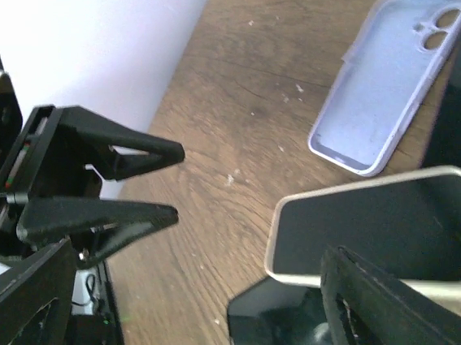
Aligning the claw with the case at column 389, row 71 in the tool frame takes 16 centimetres right and 2 centimetres up.
In this image, the depth of the case at column 389, row 71 is roughly 27 centimetres.
